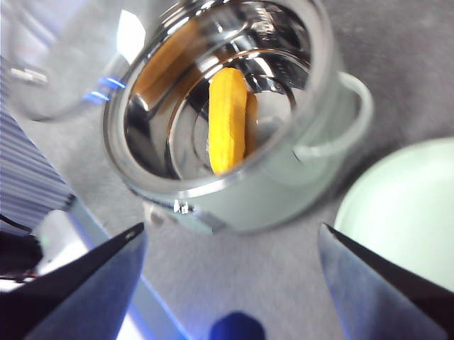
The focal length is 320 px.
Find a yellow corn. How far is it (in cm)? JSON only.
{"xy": [228, 120], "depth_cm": 32.7}
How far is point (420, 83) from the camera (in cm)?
34.4
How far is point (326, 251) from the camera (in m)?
0.131
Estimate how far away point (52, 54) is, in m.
0.780
